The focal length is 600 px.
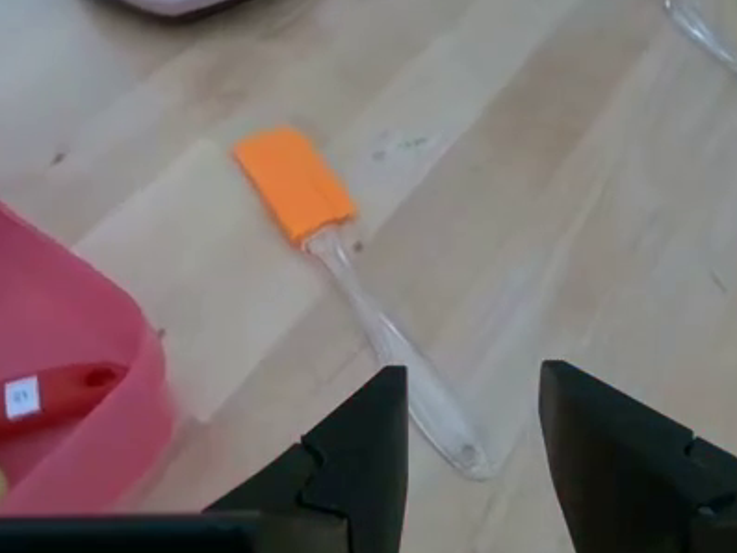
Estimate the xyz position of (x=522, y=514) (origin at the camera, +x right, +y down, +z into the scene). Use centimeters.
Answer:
(5.5, 8.5, 20.9)

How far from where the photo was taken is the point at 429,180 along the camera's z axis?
0.911 feet

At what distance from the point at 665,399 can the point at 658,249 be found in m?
0.070

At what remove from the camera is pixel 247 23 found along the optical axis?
12.87 inches

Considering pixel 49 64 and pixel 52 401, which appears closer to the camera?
pixel 52 401

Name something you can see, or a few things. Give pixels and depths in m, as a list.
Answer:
- orange spatula (294,182): 0.272 m

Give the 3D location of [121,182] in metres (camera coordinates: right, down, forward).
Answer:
(-0.109, -0.042, 0.275)

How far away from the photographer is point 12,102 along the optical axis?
297 mm

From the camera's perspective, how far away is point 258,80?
307 mm

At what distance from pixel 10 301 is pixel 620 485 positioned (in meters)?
0.242

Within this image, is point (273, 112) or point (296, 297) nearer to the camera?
point (296, 297)

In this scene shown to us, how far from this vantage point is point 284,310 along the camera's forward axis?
0.809 feet

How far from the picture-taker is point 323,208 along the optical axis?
0.265 metres

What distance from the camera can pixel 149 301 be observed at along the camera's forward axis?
0.247 m

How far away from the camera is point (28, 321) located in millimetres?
239

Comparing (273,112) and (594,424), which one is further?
(273,112)

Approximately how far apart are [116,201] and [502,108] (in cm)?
18.7

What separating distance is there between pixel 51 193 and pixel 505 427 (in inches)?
8.55
